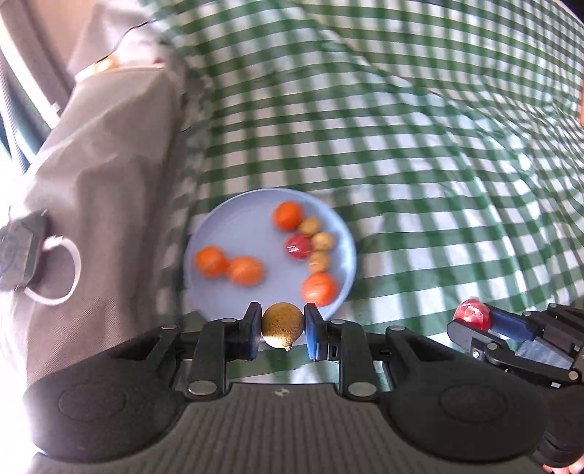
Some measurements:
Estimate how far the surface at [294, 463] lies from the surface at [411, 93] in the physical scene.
roughly 23.4in

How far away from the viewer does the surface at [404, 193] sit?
roughly 14.7in

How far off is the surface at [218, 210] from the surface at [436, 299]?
roughly 11.8in

